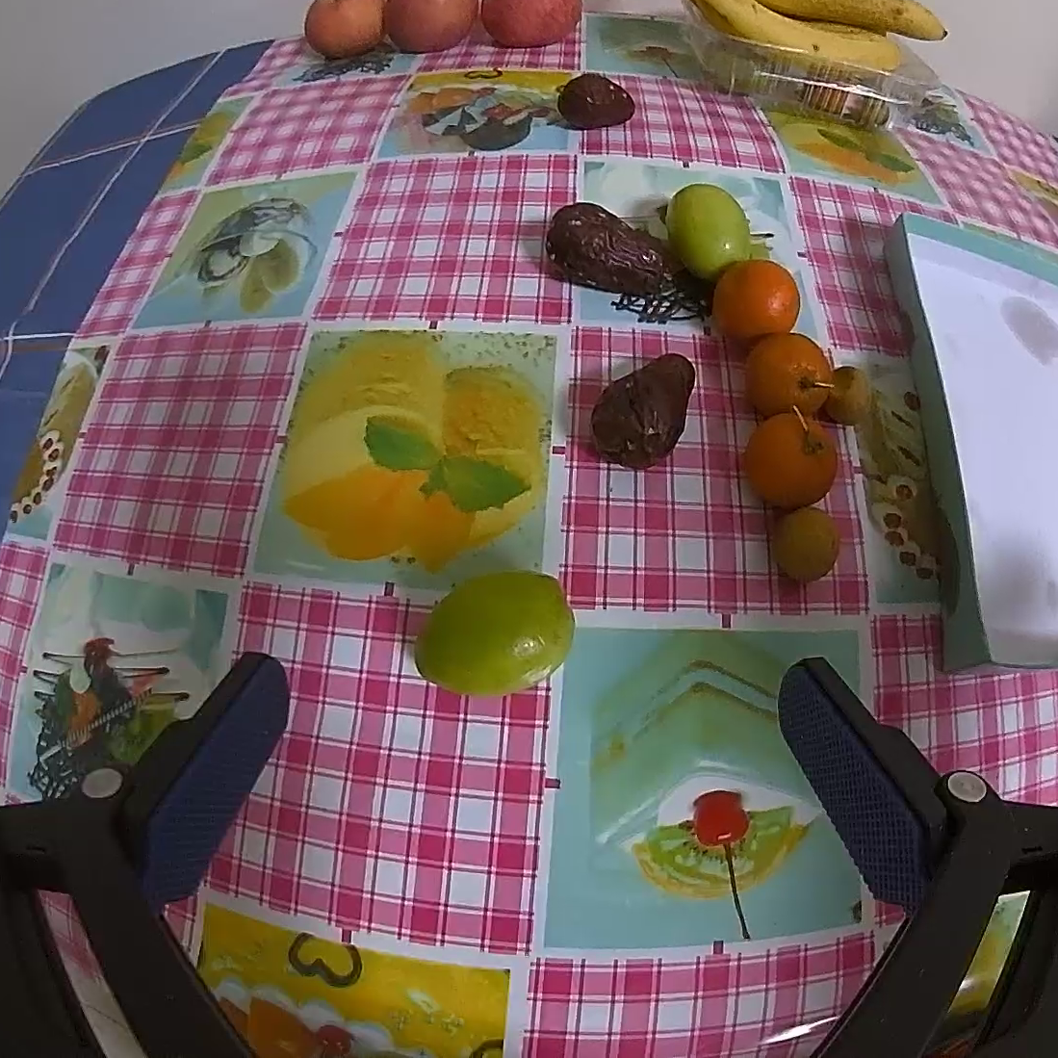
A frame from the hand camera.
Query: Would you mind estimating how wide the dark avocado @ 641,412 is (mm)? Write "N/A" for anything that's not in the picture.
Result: approx. 32 millimetres
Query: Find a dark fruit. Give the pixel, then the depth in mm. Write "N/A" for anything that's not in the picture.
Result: 594,99, 280 millimetres
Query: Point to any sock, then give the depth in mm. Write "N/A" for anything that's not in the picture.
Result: N/A
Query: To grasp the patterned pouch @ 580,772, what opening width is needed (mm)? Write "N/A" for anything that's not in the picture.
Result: N/A
